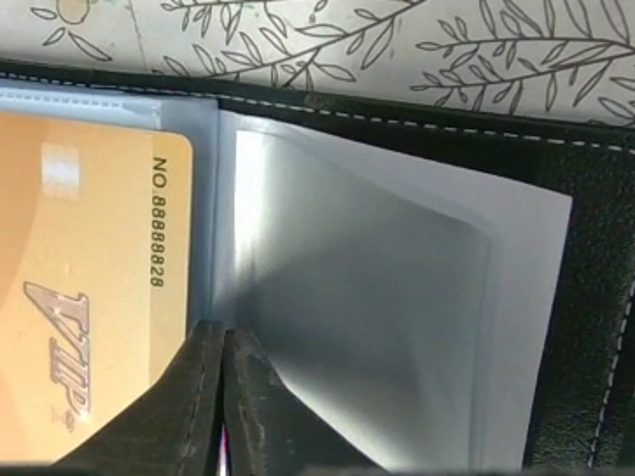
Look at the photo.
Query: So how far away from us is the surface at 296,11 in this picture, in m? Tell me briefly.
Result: 0.131 meters from the camera.
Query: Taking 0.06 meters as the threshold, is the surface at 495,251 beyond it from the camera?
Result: yes
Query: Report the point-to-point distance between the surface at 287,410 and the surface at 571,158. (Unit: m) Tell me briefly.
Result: Estimated: 0.055 meters.
